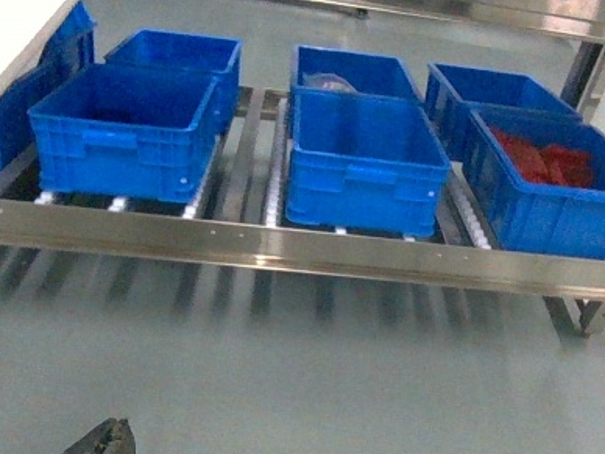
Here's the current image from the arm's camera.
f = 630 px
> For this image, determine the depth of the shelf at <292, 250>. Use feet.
I'd say 4.2 ft.
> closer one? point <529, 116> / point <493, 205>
Point <493, 205> sits closer.
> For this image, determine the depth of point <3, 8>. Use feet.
About 1.1 ft from the camera.
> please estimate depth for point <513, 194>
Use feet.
About 4.2 ft from the camera.
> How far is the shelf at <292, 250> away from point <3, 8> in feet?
roughly 3.2 ft
